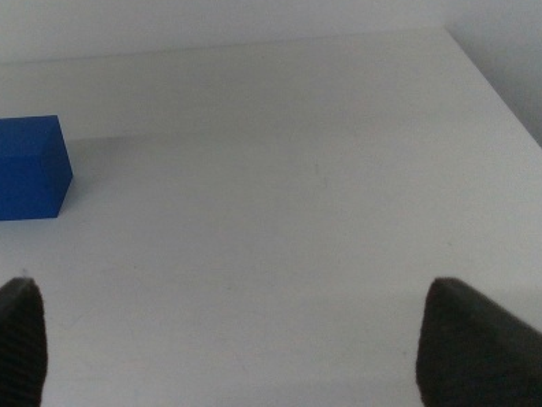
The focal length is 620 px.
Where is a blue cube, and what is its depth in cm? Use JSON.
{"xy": [15, 158], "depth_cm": 38.9}
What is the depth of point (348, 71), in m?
0.57
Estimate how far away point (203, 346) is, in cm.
31.2
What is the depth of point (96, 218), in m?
0.41
